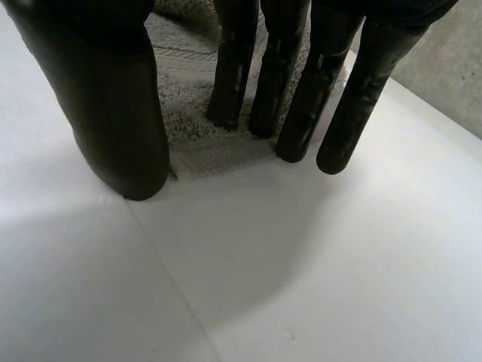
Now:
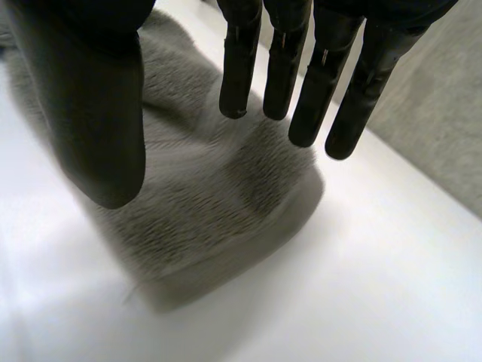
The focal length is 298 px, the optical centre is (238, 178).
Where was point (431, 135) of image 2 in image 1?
[456, 75]
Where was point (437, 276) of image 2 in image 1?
[476, 191]
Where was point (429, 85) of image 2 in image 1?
[454, 22]
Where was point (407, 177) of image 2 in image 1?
[432, 116]
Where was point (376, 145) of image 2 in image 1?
[399, 91]
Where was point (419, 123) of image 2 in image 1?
[442, 64]
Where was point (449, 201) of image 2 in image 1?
[477, 139]
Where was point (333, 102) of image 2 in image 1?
[351, 52]
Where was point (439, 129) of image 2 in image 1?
[465, 67]
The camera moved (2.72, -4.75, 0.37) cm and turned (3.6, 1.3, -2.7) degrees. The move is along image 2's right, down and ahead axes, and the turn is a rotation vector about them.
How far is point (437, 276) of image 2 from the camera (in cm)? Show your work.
Match in image 1: (476, 191)
Lens distortion: small
Corrected for the turn = (476, 191) rotated by (-3.6, -1.3, 2.7) degrees = (465, 220)
Disparity in y = 220 − 276 = -56 px
Pixels from centre = 220 − 178 = 42 px
Depth = (focal length × move down − pixels from centre × move ahead) ÷ disparity = (298 × (-4.75) − 42 × 0.37) ÷ (-56) = (-1415.5 − 15.54) ÷ (-56) = -1431.04 ÷ (-56) = 25.6 cm
